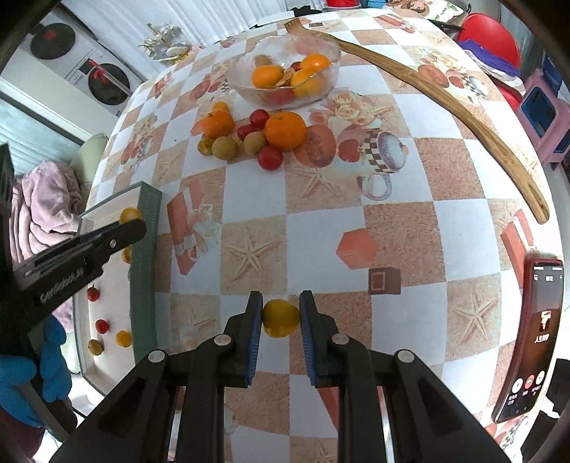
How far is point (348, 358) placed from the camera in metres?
0.064

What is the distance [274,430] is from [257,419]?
0.020m

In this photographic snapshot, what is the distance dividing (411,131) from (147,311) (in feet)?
1.083

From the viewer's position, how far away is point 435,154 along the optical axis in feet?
0.499

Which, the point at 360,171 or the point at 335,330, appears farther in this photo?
the point at 360,171

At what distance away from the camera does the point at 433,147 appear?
153mm

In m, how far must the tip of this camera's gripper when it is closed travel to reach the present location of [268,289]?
0.048

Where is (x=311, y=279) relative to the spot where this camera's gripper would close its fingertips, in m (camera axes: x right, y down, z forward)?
(0.024, -0.009, 0.038)

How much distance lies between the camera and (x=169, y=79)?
34.3 centimetres

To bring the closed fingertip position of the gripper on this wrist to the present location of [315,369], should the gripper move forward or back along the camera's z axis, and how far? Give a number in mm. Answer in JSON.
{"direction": "back", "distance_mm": 64}

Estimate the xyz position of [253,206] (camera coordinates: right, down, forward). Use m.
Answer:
(-0.023, -0.033, 0.197)

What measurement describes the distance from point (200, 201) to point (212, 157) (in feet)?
0.180

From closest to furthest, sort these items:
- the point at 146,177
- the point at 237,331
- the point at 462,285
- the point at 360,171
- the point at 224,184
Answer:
the point at 237,331
the point at 462,285
the point at 360,171
the point at 224,184
the point at 146,177

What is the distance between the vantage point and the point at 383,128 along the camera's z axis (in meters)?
0.173

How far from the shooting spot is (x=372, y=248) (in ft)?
0.516

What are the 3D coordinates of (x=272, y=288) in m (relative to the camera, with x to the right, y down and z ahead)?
(-0.006, 0.037, 0.175)

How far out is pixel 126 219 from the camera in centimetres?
15.2

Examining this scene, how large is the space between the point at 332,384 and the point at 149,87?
63.3 centimetres

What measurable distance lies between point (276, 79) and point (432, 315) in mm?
281

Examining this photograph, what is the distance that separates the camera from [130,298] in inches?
7.18

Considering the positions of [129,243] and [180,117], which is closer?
[129,243]

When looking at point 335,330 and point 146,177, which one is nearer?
point 335,330

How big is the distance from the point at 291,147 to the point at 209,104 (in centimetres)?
17.5

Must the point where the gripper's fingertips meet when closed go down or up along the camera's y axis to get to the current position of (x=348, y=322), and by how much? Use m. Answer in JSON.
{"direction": "down", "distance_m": 0.023}

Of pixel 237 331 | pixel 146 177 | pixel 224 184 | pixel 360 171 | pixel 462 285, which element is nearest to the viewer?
pixel 237 331

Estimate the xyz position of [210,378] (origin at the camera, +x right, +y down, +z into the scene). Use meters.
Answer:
(-0.021, 0.041, 0.055)

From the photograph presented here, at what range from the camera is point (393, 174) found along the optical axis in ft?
0.532
